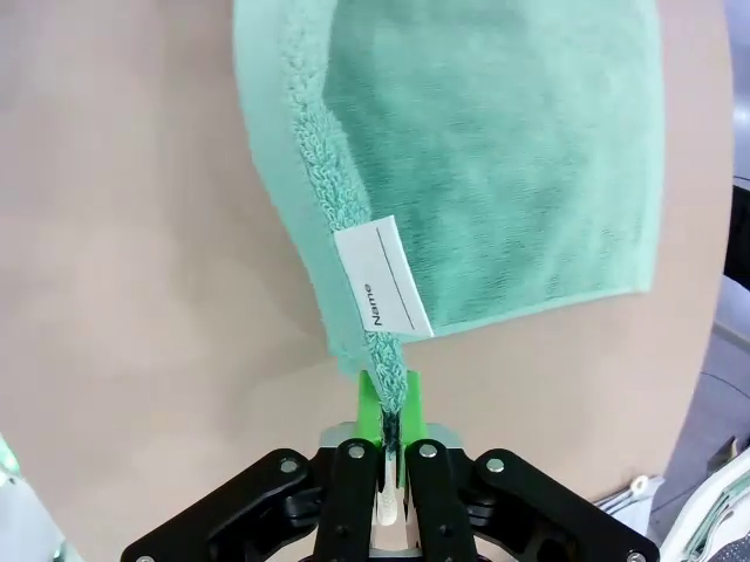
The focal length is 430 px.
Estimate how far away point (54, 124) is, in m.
0.162
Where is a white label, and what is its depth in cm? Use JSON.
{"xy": [370, 251], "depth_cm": 12.0}
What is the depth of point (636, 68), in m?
0.211
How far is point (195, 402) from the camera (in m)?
0.228
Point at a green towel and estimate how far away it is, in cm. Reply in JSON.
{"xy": [498, 123], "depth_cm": 20.7}
